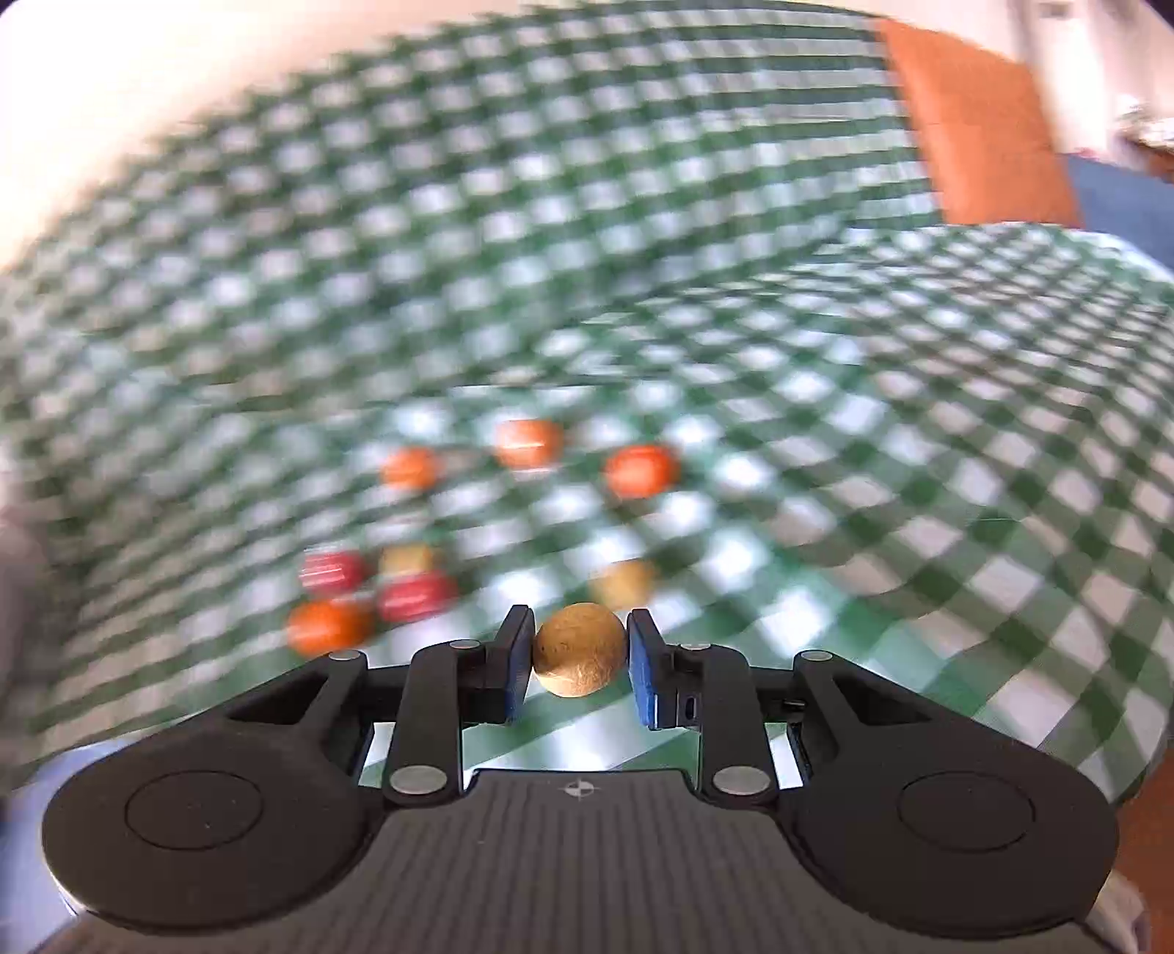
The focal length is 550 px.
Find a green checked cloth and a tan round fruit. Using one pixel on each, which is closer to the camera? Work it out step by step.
Green checked cloth: at (654, 220), depth ~ 57.8 cm
Tan round fruit: at (625, 584), depth ~ 30.2 cm
Comparison: 30.2 < 57.8
Closer: tan round fruit
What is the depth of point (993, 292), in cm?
49.4
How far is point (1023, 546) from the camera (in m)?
0.236
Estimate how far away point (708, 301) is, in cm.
56.1
